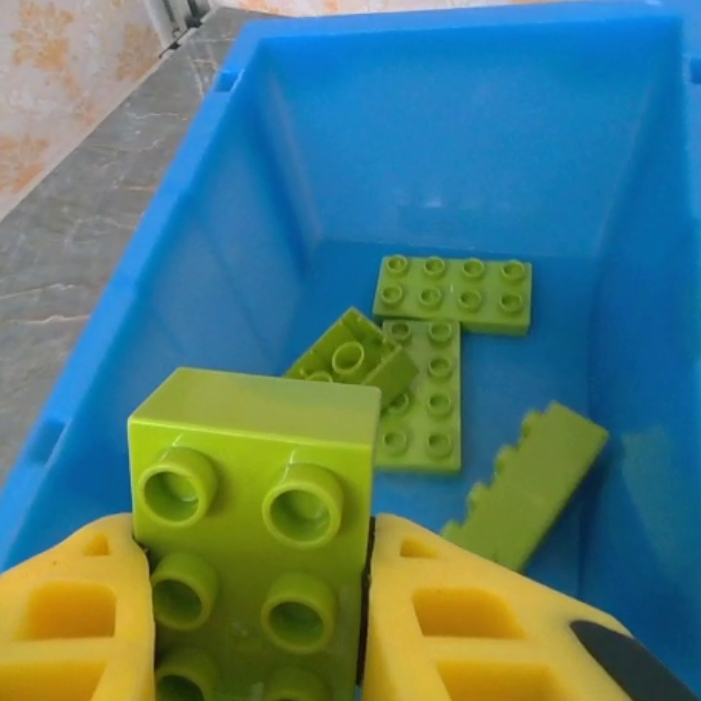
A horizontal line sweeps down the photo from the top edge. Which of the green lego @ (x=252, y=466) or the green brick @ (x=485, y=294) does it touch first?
the green brick
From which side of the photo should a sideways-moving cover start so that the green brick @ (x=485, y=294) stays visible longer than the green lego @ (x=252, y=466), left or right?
left
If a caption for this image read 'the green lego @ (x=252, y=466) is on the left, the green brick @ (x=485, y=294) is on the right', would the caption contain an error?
no
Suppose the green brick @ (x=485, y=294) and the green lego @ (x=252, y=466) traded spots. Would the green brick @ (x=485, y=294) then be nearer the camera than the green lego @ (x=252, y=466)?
yes
